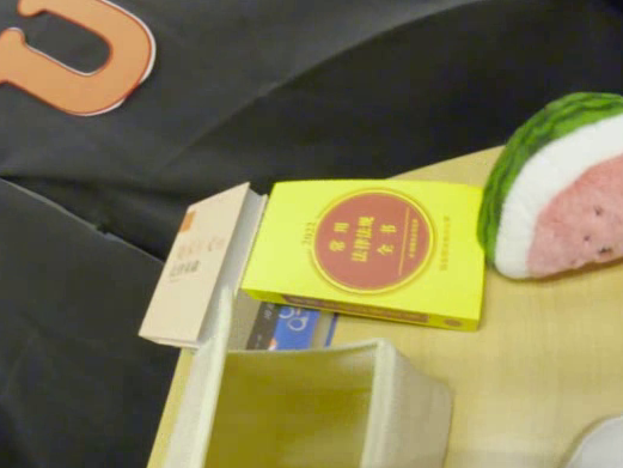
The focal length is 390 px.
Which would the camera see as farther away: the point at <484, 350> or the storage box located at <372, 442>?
The point at <484, 350>

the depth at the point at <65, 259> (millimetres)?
Approximately 778 millimetres

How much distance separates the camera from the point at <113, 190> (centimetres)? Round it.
Approximately 74 centimetres

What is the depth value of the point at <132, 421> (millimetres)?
Approximately 810 millimetres

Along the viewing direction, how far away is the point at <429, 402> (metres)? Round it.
Approximately 0.27 metres

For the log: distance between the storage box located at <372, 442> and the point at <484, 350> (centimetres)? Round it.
Approximately 20 centimetres

